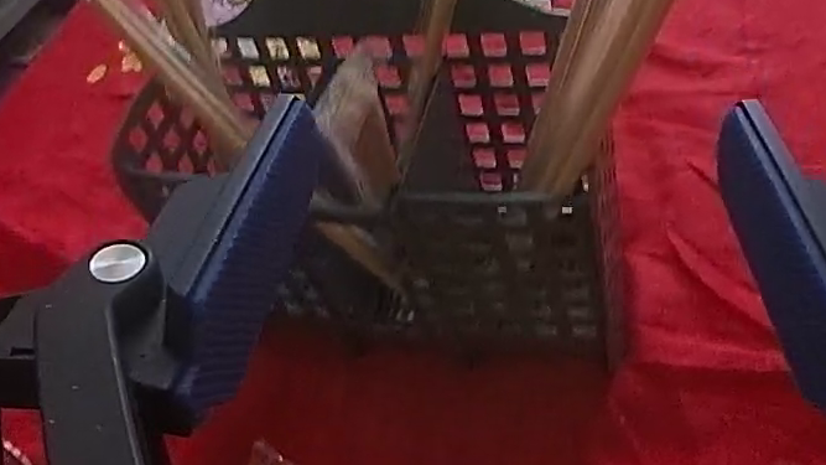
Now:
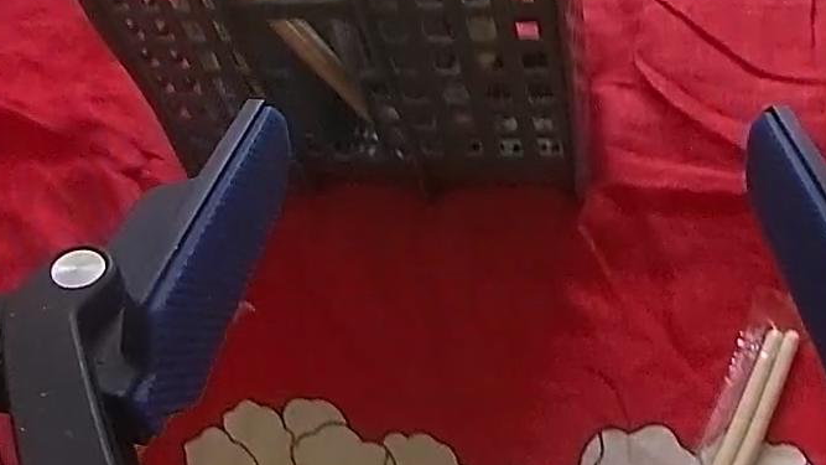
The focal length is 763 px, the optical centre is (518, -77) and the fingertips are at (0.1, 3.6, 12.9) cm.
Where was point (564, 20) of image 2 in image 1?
[597, 212]
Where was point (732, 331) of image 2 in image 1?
out of view
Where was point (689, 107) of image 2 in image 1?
[717, 283]
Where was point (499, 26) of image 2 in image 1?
[536, 239]
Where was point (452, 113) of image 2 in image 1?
[489, 301]
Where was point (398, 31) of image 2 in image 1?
[436, 238]
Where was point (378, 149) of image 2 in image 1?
[415, 323]
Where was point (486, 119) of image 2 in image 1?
[521, 304]
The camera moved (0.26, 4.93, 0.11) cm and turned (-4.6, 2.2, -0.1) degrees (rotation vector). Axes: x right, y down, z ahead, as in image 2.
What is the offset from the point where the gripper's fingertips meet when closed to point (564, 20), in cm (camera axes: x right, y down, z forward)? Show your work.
In image 1: (597, 212)
Lens distortion: too large to triangulate
Depth by eye: about 22.4 cm
Right of the camera = (x - centre x) * depth / focal length = (564 - 518) * 22.4 / 763 = 1.4 cm
Down from the camera = (y - centre y) * depth / focal length = (20 - (-77)) * 22.4 / 763 = 2.8 cm
Offset = (right, down, depth) - fingertips = (1.4, 2.8, 22.4) - (0.1, 3.6, 12.9) = (1.3, -0.8, 9.5) cm
Is that point where the fingertips would close? no
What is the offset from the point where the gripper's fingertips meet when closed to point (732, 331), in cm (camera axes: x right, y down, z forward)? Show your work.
In image 1: out of view, so can't triangulate
Depth by eye: about 20.9 cm
Right of the camera: about 6.8 cm
Down from the camera: about 12.9 cm
Offset = (right, down, depth) - fingertips = (6.8, 12.9, 20.9) - (0.1, 3.6, 12.9) = (6.7, 9.3, 8.0) cm
Is that point where the fingertips would close? no
